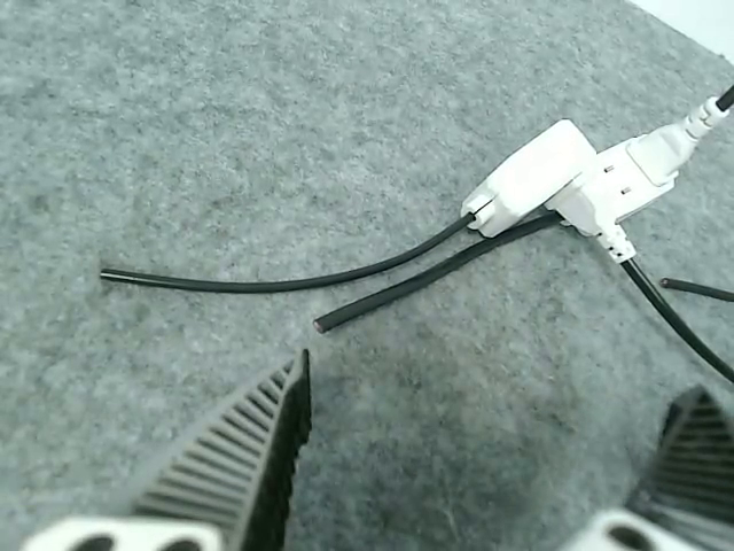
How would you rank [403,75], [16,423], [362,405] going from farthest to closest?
[403,75], [362,405], [16,423]

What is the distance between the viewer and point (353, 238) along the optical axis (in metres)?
0.192

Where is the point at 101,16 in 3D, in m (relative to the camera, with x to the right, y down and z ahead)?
(-0.102, -0.102, 0.201)

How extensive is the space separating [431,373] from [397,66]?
0.485 feet

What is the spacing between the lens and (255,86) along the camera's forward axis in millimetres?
209

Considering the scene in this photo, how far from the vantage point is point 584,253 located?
0.748ft

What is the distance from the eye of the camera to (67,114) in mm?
177

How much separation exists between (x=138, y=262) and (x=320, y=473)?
8.6cm

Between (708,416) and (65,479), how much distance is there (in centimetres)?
14.5

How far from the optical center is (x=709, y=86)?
0.333 metres

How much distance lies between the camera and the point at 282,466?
0.097m

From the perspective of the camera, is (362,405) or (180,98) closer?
(362,405)

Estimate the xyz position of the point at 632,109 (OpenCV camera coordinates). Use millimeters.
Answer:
(151, -95, 292)

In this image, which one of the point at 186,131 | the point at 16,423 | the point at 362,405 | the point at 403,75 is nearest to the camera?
the point at 16,423

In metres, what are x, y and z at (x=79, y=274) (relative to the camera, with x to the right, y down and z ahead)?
(-0.085, -0.001, 0.155)

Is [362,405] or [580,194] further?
[580,194]

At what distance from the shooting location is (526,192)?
0.190 metres

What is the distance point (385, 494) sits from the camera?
15.6 cm

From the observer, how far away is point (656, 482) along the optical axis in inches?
3.00

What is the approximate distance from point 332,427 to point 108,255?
0.286 ft
